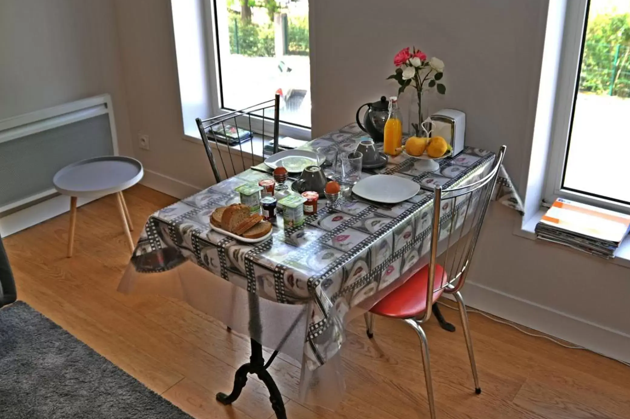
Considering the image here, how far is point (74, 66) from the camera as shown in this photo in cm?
348

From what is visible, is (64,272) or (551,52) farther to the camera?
(64,272)

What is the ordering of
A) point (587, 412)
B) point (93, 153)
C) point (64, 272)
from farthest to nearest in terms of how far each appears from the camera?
point (93, 153)
point (64, 272)
point (587, 412)

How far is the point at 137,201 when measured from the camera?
12.4ft

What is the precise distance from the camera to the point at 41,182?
3428 millimetres

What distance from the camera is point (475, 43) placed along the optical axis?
232 cm

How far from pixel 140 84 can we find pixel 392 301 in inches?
93.6

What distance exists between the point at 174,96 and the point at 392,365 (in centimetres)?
201

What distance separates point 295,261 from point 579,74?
142cm

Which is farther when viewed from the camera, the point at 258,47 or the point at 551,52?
the point at 258,47

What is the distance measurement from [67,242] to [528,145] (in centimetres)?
238

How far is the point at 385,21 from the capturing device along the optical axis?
251 cm

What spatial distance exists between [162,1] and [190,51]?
303 mm

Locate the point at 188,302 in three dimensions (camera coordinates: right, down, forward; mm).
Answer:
(-423, 312, 2091)

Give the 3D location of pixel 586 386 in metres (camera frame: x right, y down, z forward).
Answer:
(0.99, 0.64, 2.26)

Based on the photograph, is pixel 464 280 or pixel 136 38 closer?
pixel 464 280

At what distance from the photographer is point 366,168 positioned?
2.23 meters

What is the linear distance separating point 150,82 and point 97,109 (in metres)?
0.34

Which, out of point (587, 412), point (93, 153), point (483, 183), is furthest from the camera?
point (93, 153)

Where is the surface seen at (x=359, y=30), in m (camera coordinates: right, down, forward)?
(0.19, -0.76, 2.59)

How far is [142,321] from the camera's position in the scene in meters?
2.68

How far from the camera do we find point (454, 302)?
108 inches

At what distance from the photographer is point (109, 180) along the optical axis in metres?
3.05
